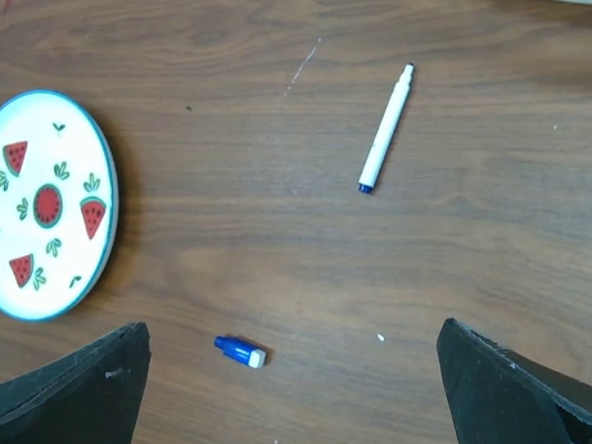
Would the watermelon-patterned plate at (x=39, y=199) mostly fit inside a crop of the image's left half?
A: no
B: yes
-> B
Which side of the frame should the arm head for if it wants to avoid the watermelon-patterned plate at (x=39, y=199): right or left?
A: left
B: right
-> B
